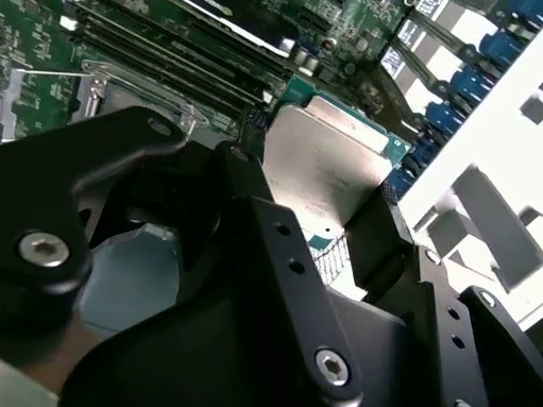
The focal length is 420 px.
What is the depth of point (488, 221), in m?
0.348
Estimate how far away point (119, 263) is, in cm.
35.7
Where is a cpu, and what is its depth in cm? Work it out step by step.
Position in the image: (324, 159)
Opposite edges: (272, 121), (366, 197)
Size in the image = √((366 − 272)² + (197 − 121)²) = 121 px
True size ≈ 4.3 cm
Depth = focal length × true size / size in the image = 420 × 4.3 / 121 = 14.9 cm
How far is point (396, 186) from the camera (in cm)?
23.8
